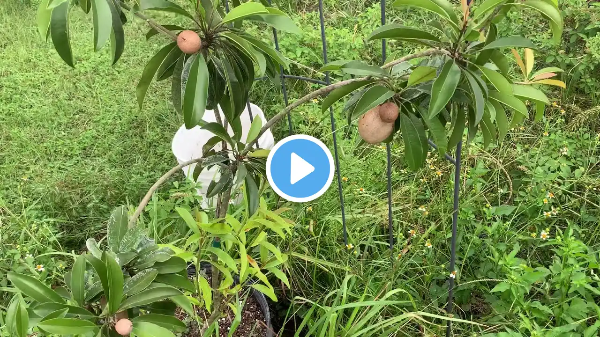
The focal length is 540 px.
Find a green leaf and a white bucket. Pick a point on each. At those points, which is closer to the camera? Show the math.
Green leaf: pixel (195, 92), depth ~ 77.9 cm
White bucket: pixel (199, 138), depth ~ 196.2 cm
Comparison: 77.9 < 196.2
Closer: green leaf
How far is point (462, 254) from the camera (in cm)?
151.7
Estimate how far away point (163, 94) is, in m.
2.47
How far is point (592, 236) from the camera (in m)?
1.51
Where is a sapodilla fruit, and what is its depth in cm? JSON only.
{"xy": [374, 126], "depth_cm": 86.0}
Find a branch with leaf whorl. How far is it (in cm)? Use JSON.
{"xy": [339, 85], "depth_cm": 86.0}
